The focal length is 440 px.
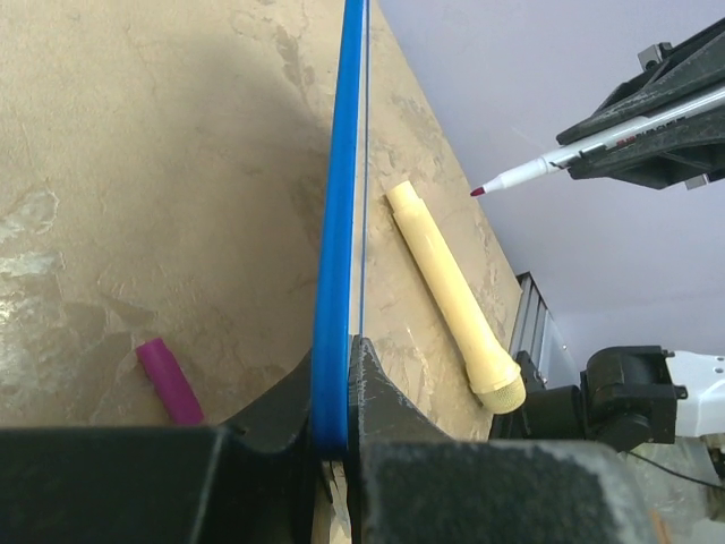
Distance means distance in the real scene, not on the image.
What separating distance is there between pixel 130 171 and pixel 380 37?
44.2 centimetres

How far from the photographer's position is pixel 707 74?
18.3 centimetres

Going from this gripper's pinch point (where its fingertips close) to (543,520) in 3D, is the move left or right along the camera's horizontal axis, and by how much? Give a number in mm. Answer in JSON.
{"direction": "right", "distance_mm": 20}

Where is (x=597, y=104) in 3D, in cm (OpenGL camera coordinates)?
(29.9, 22.4, -57.4)

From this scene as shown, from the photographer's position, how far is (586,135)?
0.198 m

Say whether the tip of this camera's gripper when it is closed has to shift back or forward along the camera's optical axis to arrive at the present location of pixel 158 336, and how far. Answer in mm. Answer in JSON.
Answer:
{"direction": "forward", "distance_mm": 46}

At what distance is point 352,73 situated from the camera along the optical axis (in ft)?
0.364

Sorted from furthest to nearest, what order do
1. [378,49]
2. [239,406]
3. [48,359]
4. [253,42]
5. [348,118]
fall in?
[378,49]
[253,42]
[239,406]
[48,359]
[348,118]

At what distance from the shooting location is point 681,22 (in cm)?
51.2

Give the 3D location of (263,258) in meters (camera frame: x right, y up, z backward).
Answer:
(-0.063, 0.010, -0.261)

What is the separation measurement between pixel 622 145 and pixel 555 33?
463 mm

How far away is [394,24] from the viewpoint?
0.619 meters

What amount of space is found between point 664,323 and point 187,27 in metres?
0.726

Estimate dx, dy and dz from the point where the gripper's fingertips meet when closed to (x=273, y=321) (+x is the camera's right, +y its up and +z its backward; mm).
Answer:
(-46, -1, -102)

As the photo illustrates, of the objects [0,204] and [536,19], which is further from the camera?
[536,19]

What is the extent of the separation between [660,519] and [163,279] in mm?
927

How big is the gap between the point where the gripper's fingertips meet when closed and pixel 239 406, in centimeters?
9.5

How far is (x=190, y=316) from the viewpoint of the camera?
21.0 cm

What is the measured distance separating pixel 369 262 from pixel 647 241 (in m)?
0.484

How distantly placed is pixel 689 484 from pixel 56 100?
3.233 ft

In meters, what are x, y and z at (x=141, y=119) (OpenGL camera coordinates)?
(-0.117, 0.080, -0.224)

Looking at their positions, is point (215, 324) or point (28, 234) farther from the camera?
point (215, 324)

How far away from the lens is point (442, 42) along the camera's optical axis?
0.609 m

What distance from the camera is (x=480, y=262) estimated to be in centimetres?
56.9

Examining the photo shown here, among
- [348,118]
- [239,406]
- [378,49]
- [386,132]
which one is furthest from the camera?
[378,49]

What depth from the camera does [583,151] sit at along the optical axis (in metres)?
0.196

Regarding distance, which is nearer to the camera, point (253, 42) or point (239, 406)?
point (239, 406)
